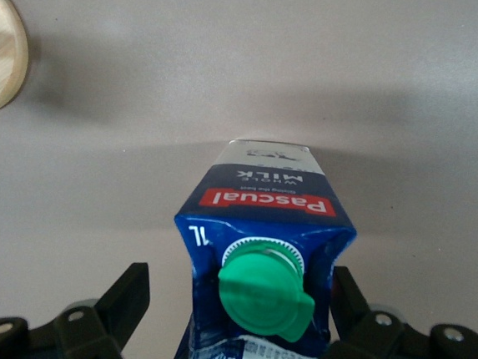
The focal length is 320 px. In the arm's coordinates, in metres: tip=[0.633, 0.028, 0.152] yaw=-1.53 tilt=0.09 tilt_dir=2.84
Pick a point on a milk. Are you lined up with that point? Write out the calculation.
Milk: at (263, 225)
Spot straight below the gripper: (240, 284)
Gap right in the image ~ 0.014 m
Gap up in the image ~ 0.045 m
Image right, in the arm's axes = (cos(yaw), sin(yaw)) = (cos(-1.53), sin(-1.53)) = (0.041, -0.999)
Image up, in the arm's axes = (-sin(yaw), cos(yaw)) = (0.999, 0.041)
Move = gap right * image right + gap up * image up = 0.014 * (0.041, -0.999) + 0.045 * (0.999, 0.041) = (0.046, -0.012) m
Goal = tip + move = (0.633, 0.028) + (0.046, -0.012) = (0.679, 0.016) m
Length of the move = sqrt(0.046**2 + (-0.012)**2) = 0.048 m
Lined up (within 0.02 m)? 0.048 >= 0.02, so no
